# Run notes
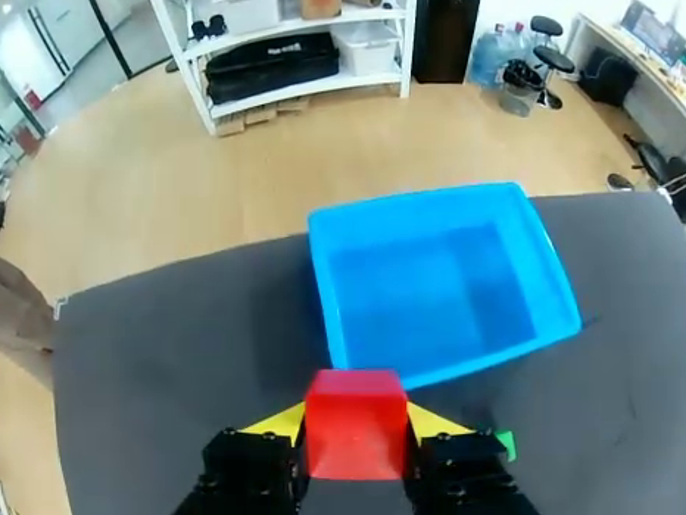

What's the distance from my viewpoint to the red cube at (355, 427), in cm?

roughly 8.6 centimeters

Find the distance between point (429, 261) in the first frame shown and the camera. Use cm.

roughly 32.6 centimeters

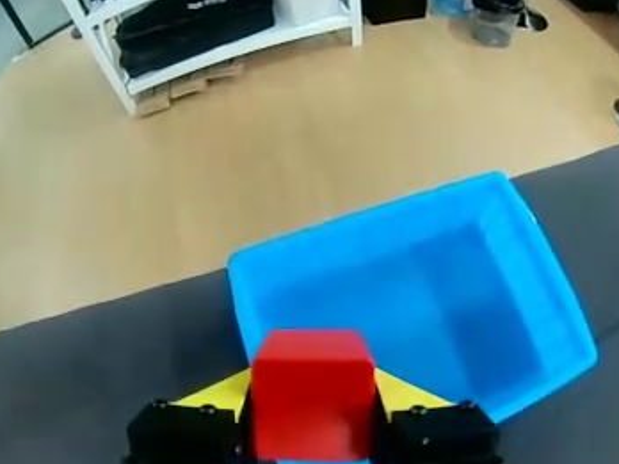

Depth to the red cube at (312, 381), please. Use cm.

roughly 9.4 centimeters

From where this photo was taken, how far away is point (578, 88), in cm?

roughly 139.3 centimeters

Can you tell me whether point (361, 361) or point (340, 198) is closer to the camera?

point (361, 361)

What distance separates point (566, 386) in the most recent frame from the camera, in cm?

roughly 24.5 centimeters

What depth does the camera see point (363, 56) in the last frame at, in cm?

roughly 157.2 centimeters

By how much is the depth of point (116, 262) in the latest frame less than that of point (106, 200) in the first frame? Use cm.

24.2 centimeters

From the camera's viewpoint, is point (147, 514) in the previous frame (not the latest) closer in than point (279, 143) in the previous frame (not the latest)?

yes

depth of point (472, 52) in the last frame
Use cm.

roughly 153.7 centimeters

